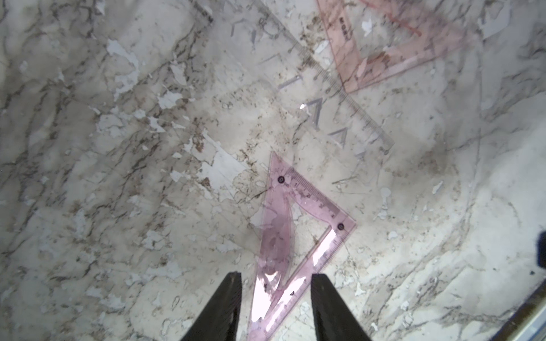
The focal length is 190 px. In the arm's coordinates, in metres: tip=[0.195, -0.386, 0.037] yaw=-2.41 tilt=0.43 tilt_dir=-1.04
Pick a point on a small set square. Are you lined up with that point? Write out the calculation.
Small set square: pixel (275, 236)
Spot straight below the gripper: (271, 258)
Error right in the image: about 0.002 m
Error up in the image: about 0.013 m
Image right, in the arm's axes = (cos(yaw), sin(yaw)) = (cos(-2.41), sin(-2.41)) = (-0.744, -0.668)
Image up, in the arm's axes = (-sin(yaw), cos(yaw)) = (0.668, -0.744)
Move = error right * image right + error up * image up = 0.002 * (-0.744, -0.668) + 0.013 * (0.668, -0.744) = (0.007, -0.011) m
Target = tip + move = (0.195, -0.386) + (0.007, -0.011) = (0.202, -0.397) m
Length of the move = sqrt(0.007^2 + (-0.011)^2) = 0.013 m
Lined up (within 0.02 m)? 0.013 < 0.02, so yes
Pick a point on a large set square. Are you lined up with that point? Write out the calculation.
Large set square: pixel (349, 44)
Spot straight below the gripper: (271, 258)
Error right in the image: about 0.045 m
Error up in the image: about 0.119 m
Image right, in the arm's axes = (cos(yaw), sin(yaw)) = (cos(-2.41), sin(-2.41)) = (-0.744, -0.668)
Image up, in the arm's axes = (-sin(yaw), cos(yaw)) = (0.668, -0.744)
Move = error right * image right + error up * image up = 0.045 * (-0.744, -0.668) + 0.119 * (0.668, -0.744) = (0.046, -0.119) m
Target = tip + move = (0.195, -0.386) + (0.046, -0.119) = (0.241, -0.505) m
Length of the move = sqrt(0.046^2 + (-0.119)^2) = 0.128 m
Lined up (within 0.02 m)? 0.128 >= 0.02, so no
